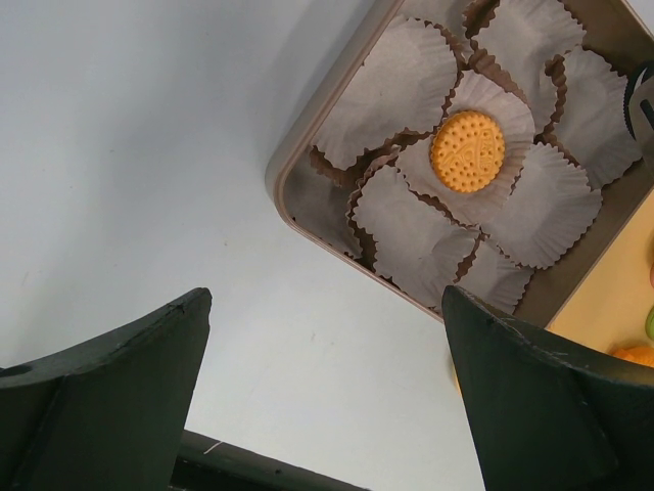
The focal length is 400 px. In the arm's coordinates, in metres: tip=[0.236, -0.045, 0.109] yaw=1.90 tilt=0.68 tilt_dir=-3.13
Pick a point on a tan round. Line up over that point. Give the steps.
Tan round: pixel (468, 142)
Where the gripper would land: (287, 238)
Error right in the image ~ 0.109 m
Error up in the image ~ 0.056 m
Image right, in the arm's axes = (cos(yaw), sin(yaw)) = (cos(1.90), sin(1.90)) = (-0.323, 0.946)
Image up, in the arm's axes = (-sin(yaw), cos(yaw)) = (-0.946, -0.323)
Move = error right * image right + error up * image up = 0.109 * (-0.323, 0.946) + 0.056 * (-0.946, -0.323) = (-0.088, 0.085) m
New position = tip + move = (0.236, -0.045) + (-0.088, 0.085) = (0.148, 0.040) m
Length of the move = sqrt((-0.088)**2 + 0.085**2) = 0.122 m
Lined up before moving (within 0.02 m)? 0.122 >= 0.02, so no
